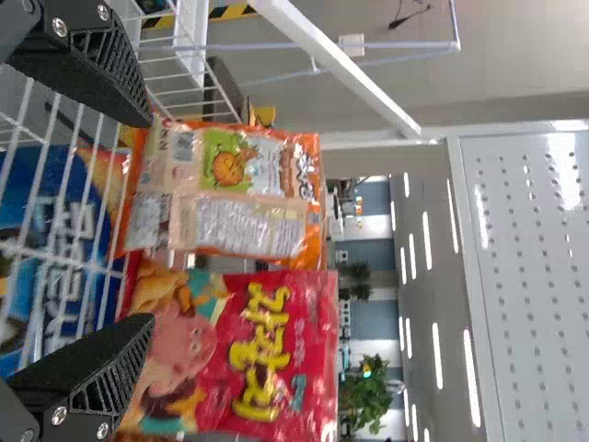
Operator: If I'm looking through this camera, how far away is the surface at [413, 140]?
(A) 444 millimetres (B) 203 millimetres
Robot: A
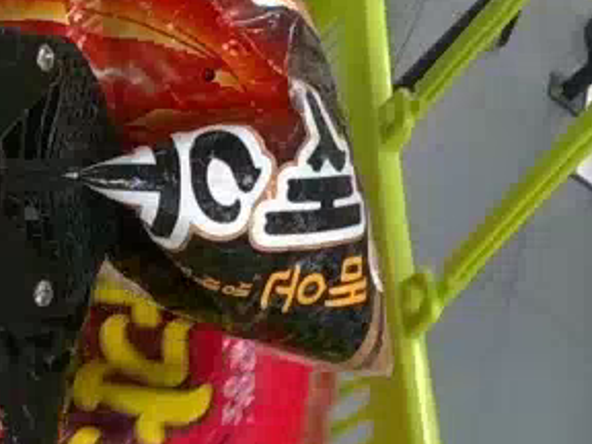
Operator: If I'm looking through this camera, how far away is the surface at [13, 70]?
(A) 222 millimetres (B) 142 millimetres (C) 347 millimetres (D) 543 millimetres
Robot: B
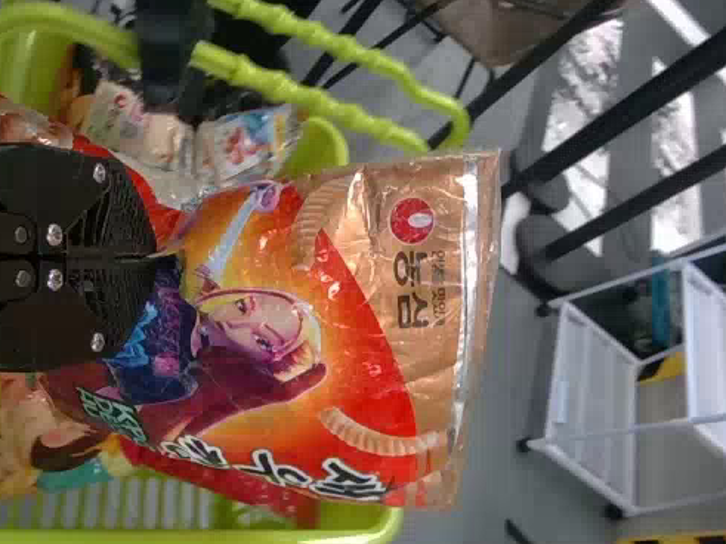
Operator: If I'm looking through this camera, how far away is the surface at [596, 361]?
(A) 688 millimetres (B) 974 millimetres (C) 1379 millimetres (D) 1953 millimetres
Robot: D
